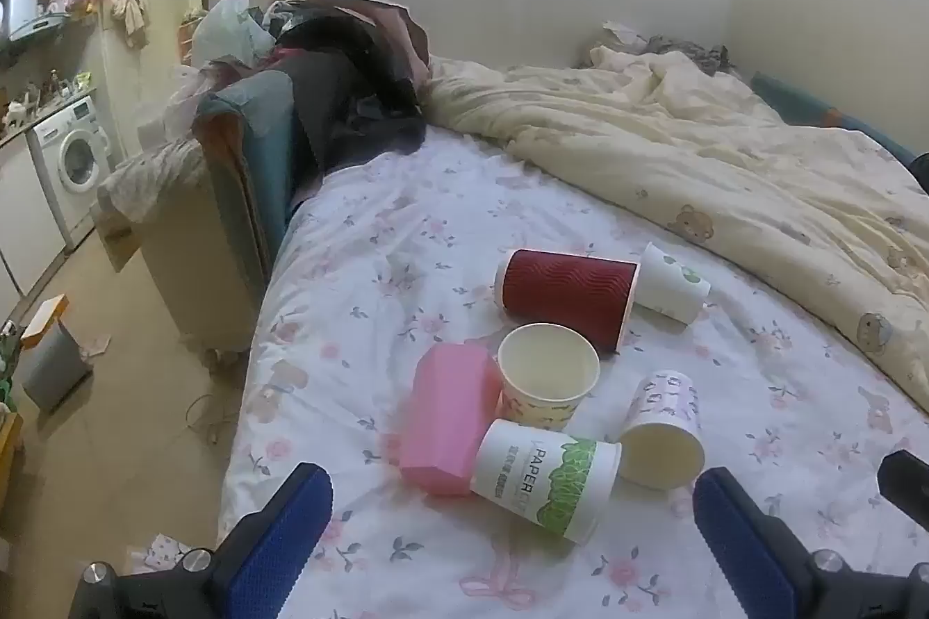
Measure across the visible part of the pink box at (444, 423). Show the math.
Real size ≈ 10.9 cm
Opposite edges: (423, 489), (472, 342)
Apparent size = √((472 − 423)² + (489 − 342)²) = 155 px
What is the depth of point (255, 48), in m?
0.73
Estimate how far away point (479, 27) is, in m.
1.20
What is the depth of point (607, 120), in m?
0.73
